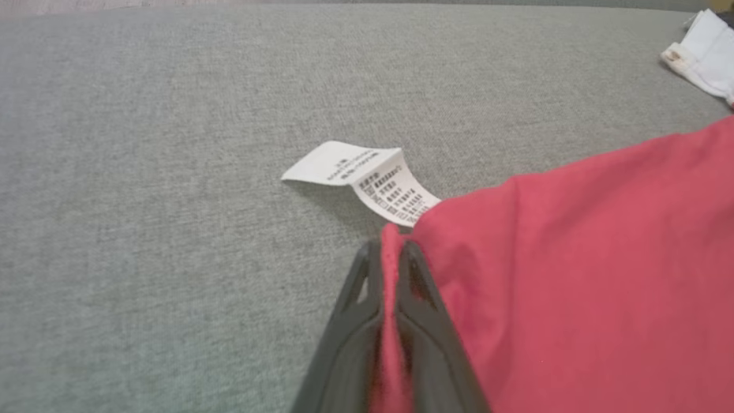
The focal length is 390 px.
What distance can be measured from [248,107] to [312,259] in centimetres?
7.7

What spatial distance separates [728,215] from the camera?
13.4cm

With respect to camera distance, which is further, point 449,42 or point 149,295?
point 449,42

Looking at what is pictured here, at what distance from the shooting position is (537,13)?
0.873ft

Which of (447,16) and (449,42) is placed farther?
(447,16)

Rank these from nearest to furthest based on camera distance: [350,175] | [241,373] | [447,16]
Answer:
1. [241,373]
2. [350,175]
3. [447,16]

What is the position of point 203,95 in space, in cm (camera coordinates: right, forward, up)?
(-6.8, 16.6, 4.6)

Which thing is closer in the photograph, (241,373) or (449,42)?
(241,373)

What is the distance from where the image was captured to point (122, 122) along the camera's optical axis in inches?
6.00

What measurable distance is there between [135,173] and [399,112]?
10.5cm

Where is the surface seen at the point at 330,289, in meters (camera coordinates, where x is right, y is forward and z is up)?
(-0.011, 0.117, -0.025)

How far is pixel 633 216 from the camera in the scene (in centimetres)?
13.2

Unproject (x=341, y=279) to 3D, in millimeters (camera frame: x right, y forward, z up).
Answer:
(-8, 119, -23)

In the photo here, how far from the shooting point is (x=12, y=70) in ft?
0.556

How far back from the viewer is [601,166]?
0.142 meters

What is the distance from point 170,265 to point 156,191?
30 mm

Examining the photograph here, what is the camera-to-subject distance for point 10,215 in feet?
0.406

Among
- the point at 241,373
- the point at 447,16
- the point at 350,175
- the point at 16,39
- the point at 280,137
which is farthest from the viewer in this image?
the point at 447,16

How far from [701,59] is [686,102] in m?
0.047

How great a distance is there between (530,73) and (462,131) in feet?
0.234

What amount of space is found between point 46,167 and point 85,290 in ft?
0.180

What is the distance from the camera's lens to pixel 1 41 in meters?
0.184

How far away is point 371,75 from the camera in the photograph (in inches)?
7.39
